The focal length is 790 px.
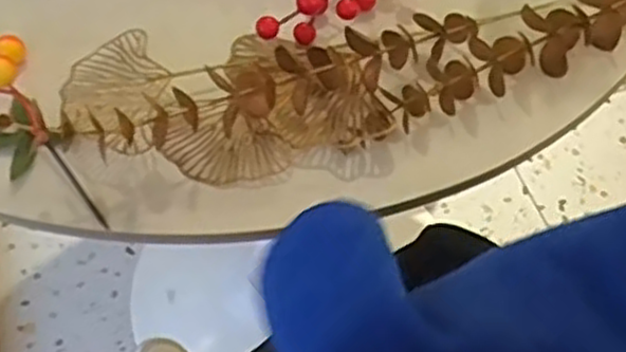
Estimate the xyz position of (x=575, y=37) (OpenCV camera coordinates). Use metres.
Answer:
(0.162, -0.086, 0.478)

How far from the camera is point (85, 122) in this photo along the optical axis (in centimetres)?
45.1

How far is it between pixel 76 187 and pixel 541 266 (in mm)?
267

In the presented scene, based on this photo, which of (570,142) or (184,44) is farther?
(570,142)

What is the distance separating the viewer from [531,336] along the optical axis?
0.870 ft

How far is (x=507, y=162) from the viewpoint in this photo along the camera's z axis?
43.8cm

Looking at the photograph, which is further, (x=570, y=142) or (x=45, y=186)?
(x=570, y=142)

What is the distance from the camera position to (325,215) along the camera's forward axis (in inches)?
13.46

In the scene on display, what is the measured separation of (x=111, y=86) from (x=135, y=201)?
0.076m

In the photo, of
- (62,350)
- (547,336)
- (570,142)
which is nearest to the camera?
(547,336)

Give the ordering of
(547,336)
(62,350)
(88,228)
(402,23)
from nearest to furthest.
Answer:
1. (547,336)
2. (88,228)
3. (402,23)
4. (62,350)

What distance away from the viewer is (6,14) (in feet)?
1.726

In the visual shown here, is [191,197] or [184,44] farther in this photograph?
[184,44]

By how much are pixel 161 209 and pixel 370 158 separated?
4.73 inches

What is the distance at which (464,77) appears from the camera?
455mm

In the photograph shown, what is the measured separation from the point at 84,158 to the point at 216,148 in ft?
0.243

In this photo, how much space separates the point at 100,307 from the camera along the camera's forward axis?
1195mm

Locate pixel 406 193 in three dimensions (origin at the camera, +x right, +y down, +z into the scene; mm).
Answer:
(51, 10, 432)

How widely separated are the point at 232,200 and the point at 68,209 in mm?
87

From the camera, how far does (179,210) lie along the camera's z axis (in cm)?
44.0

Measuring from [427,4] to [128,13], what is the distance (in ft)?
0.657

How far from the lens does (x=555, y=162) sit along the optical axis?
1.295 meters

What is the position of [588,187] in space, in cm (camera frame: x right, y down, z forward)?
(45.2, 1.9, 127.6)
